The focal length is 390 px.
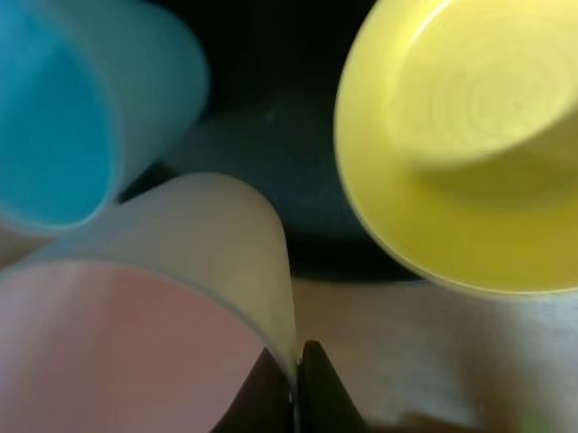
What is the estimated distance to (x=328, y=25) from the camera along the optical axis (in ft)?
0.509

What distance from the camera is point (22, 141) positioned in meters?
0.142

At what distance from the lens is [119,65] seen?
10.9 cm

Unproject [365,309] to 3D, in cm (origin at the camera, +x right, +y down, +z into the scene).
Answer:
(4.5, 5.4, 22.7)

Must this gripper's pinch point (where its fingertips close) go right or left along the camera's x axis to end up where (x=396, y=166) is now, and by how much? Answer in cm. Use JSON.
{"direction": "right", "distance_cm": 4.5}

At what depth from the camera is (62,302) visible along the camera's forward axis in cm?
10.6

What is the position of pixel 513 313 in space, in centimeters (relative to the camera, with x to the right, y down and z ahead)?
(11.7, 5.1, 20.2)

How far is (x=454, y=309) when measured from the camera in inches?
8.30

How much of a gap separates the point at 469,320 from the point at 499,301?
20 mm

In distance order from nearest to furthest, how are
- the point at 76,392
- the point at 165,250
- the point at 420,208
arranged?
the point at 165,250, the point at 76,392, the point at 420,208

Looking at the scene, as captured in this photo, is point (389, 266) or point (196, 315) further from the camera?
point (389, 266)

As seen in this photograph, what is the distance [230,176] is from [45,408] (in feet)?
0.415

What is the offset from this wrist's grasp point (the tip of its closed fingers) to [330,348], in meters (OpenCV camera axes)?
(0.026, 0.050, 0.156)

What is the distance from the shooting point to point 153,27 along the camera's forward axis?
0.139 m

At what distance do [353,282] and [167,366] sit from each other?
0.119 meters

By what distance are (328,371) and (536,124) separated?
133 millimetres

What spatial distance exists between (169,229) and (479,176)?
133 mm

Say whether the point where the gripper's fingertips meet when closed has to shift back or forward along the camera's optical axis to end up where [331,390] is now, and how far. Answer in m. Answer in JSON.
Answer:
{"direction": "back", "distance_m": 0.028}

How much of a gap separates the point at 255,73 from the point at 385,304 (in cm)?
14.2

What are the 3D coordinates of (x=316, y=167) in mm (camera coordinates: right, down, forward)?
(13, -23, 187)

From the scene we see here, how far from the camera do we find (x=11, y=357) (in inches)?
3.80

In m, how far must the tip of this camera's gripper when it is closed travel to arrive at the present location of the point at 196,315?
0.053

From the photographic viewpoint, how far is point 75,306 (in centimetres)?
11.0

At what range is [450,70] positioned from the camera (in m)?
0.149

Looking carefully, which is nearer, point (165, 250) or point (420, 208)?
point (165, 250)

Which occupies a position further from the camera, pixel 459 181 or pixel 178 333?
pixel 459 181

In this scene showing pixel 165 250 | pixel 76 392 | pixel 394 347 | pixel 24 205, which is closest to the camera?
pixel 165 250
